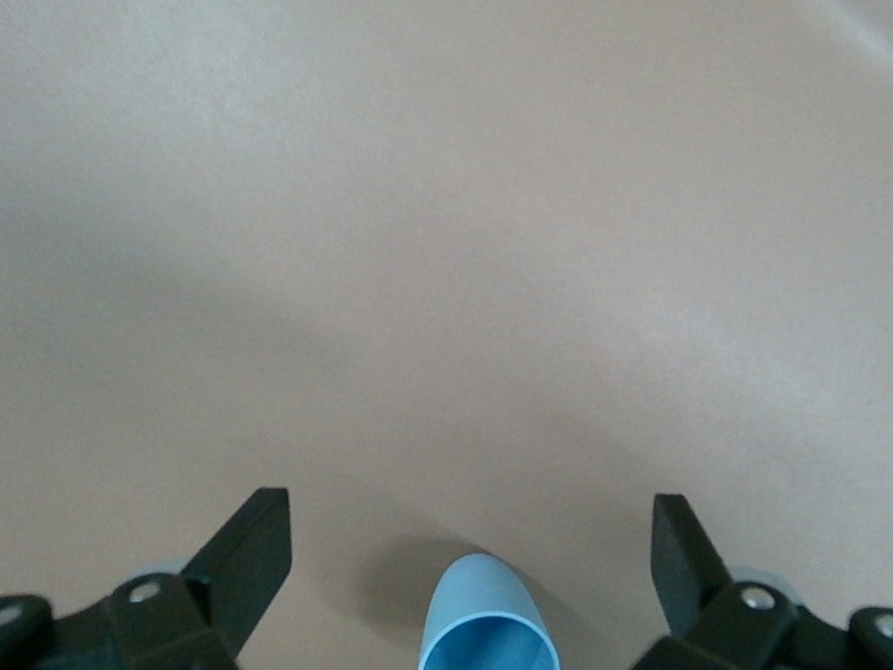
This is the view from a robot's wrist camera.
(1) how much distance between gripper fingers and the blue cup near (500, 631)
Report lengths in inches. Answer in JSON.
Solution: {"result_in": 11.8}
